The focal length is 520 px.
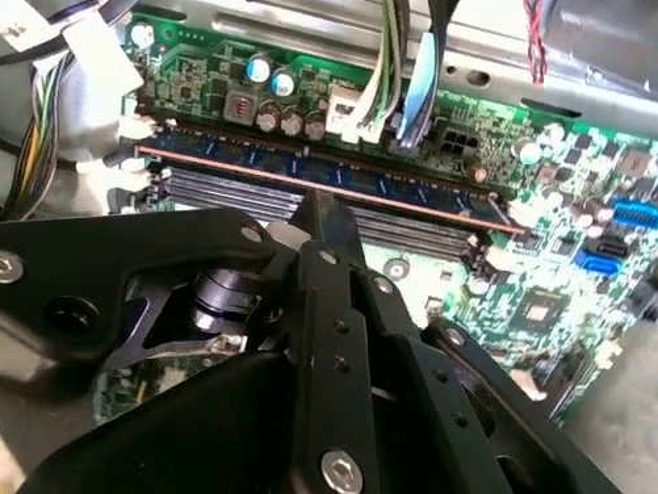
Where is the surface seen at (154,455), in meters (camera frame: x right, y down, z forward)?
(-0.021, 0.025, 0.061)

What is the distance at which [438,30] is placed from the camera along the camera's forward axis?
5.97 inches

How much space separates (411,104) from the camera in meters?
0.177

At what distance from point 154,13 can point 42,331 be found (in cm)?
15.6

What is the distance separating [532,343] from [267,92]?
175mm

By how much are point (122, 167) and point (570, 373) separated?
0.224 metres

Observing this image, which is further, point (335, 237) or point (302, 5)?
point (302, 5)

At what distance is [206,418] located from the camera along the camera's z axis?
70mm

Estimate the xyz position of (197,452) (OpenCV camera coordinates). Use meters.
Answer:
(-0.016, 0.026, 0.064)

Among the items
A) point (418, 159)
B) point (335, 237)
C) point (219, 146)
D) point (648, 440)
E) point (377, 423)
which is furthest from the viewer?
point (648, 440)

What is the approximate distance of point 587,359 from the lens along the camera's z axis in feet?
0.860

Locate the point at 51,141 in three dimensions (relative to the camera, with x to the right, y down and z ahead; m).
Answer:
(-0.108, -0.041, 0.195)

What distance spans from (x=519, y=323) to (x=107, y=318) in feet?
0.720

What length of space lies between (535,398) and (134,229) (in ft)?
0.758

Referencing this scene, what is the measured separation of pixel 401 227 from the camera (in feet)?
0.709

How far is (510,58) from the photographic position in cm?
20.1

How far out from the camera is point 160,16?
0.183m

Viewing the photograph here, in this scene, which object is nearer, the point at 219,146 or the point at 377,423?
the point at 377,423

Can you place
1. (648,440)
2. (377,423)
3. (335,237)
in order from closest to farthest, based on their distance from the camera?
(377,423) → (335,237) → (648,440)

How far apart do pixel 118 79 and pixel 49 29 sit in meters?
0.025

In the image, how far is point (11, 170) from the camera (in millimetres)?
215

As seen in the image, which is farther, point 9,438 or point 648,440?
point 648,440

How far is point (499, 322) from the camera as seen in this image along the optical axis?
0.252 metres
